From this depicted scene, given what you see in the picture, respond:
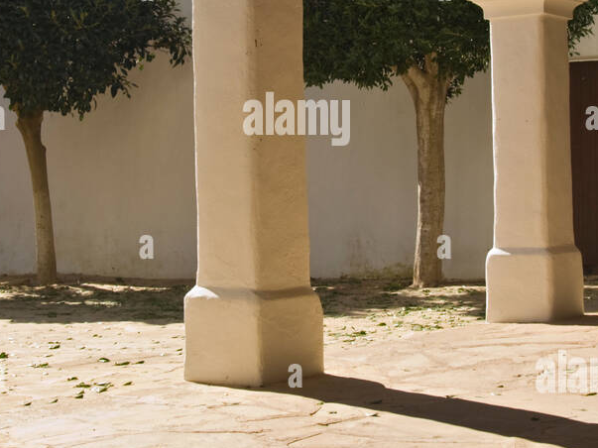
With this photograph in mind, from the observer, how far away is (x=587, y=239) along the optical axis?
12.7 meters

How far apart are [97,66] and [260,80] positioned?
7198 millimetres

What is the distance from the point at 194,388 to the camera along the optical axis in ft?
18.6

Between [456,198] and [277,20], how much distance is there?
24.2ft

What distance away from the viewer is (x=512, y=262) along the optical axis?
8.18 m

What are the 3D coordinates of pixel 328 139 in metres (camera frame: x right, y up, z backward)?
(0.34, 0.98, -13.45)

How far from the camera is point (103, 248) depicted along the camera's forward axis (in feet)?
48.1

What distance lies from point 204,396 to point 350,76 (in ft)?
21.8

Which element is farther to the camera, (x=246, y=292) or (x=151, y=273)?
(x=151, y=273)

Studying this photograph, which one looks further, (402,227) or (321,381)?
(402,227)

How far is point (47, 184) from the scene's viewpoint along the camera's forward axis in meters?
13.6

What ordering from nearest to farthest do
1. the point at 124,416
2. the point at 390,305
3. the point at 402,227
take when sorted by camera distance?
the point at 124,416
the point at 390,305
the point at 402,227

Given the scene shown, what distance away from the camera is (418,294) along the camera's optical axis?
1155cm

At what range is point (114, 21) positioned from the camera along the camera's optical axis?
495 inches

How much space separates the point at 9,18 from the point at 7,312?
10.4 feet

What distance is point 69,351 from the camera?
7823 mm

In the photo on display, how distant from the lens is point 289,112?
5858 mm

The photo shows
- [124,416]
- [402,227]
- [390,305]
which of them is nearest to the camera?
[124,416]

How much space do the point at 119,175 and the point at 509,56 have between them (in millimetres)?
7336

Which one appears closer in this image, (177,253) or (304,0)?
(304,0)

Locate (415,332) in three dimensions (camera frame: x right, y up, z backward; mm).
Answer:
(847, -791, -8576)

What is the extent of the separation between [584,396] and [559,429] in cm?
73

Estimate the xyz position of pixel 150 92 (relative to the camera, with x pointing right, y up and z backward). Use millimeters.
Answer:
(-1825, 1612, -14253)
